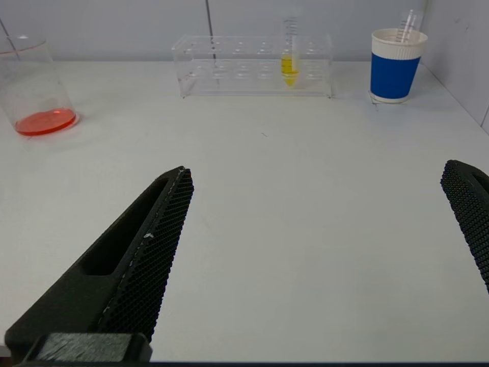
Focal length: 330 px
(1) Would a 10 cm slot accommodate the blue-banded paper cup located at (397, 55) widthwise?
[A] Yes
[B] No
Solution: A
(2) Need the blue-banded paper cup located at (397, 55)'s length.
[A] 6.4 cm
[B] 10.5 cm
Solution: B
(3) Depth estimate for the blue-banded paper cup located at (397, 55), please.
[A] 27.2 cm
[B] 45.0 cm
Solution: B
